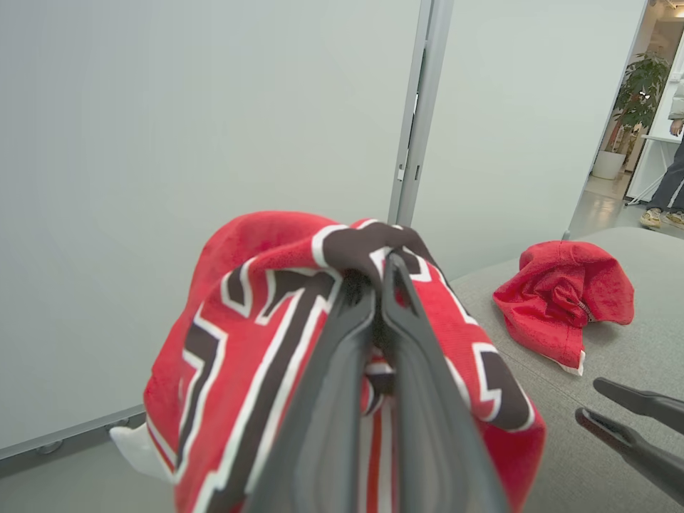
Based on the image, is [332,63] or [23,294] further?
[332,63]

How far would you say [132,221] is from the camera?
513 millimetres

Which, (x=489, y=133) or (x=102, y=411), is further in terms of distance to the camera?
(x=489, y=133)

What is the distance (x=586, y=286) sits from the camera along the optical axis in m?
0.448

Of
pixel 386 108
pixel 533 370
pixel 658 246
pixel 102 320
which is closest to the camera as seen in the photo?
pixel 533 370

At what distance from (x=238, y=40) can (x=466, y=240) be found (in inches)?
30.82

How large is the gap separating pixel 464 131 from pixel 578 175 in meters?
0.746

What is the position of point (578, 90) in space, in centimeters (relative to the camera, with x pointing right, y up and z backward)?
(75.8, 53.4, -102.8)

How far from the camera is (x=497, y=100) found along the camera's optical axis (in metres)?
0.843

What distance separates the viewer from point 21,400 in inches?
20.62

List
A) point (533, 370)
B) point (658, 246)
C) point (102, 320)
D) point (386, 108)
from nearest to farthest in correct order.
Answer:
1. point (533, 370)
2. point (102, 320)
3. point (386, 108)
4. point (658, 246)

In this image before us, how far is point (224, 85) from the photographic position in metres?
0.502

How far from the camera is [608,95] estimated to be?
3.784ft

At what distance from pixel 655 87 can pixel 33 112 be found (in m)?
4.974

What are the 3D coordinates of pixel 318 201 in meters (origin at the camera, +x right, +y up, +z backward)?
(-0.045, 0.108, -0.676)

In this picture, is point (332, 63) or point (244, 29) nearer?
point (244, 29)

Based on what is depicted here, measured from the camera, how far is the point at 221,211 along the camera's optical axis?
0.579 metres

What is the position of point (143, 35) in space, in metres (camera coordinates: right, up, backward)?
(-0.244, 0.273, -0.425)

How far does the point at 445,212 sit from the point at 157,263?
0.676 m

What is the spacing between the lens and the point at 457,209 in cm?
93.1

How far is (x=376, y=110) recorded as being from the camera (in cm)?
66.5

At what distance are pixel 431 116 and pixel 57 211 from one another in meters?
0.684

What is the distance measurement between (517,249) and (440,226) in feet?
1.548
